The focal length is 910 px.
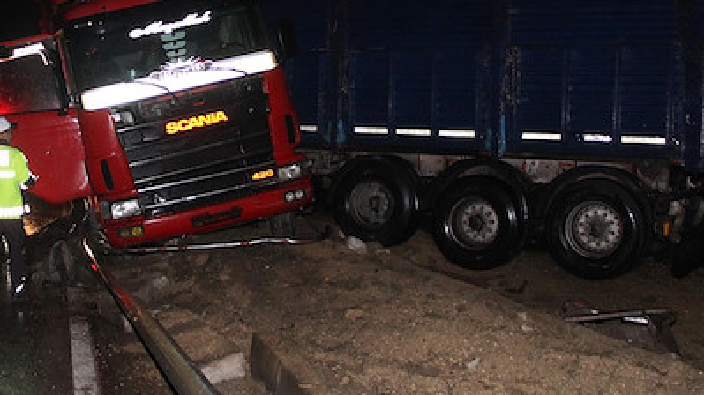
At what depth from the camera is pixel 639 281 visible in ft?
32.8

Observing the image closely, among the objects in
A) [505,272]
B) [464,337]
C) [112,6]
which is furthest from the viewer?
[505,272]

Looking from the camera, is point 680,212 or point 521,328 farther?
point 680,212

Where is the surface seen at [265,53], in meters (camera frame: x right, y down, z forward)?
(-0.85, -1.42, 8.89)

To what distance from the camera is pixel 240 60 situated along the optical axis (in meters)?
8.79

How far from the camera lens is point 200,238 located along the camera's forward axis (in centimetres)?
1078

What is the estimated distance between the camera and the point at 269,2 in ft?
38.0

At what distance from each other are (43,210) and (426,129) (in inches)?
334

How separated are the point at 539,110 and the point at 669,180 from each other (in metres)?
1.50

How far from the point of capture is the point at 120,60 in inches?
338

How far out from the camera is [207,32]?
28.8ft

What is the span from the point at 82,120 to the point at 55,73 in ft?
2.24

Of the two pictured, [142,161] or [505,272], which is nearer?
[142,161]

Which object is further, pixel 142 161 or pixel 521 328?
pixel 142 161

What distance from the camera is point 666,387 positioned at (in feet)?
17.6

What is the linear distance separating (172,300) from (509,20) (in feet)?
15.7

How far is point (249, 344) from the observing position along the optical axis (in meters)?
6.67

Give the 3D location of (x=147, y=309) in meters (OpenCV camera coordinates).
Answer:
(-1.68, 0.92, 7.41)

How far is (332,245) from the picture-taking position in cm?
891

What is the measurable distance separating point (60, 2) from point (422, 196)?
15.0 ft

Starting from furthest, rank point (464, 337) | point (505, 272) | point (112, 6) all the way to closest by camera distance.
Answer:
point (505, 272) → point (112, 6) → point (464, 337)

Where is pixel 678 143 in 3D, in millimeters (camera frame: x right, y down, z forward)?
(3254, -547, 9356)

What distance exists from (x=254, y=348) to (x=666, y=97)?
546 cm
